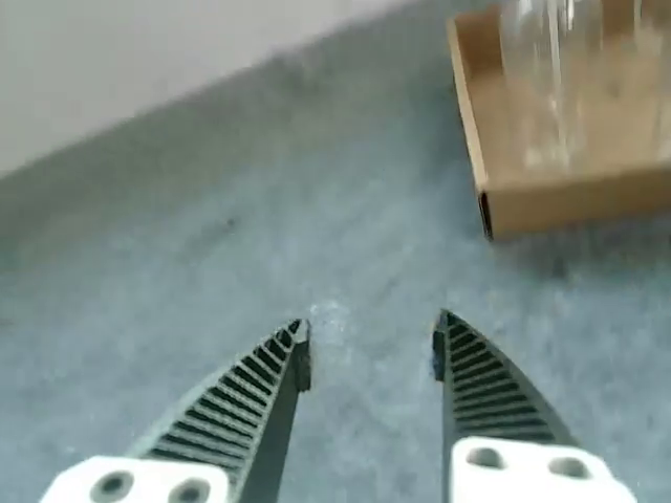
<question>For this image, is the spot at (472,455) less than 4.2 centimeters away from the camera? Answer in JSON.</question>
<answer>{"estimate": false}</answer>
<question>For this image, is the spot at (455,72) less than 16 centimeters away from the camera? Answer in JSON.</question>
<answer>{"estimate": false}</answer>
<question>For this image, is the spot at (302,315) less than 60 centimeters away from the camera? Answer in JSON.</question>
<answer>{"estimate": true}</answer>
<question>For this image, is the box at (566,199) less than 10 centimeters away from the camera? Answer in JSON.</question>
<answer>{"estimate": false}</answer>
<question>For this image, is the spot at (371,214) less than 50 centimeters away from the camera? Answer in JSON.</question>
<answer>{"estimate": true}</answer>
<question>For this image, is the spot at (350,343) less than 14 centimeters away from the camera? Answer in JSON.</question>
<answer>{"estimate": false}</answer>
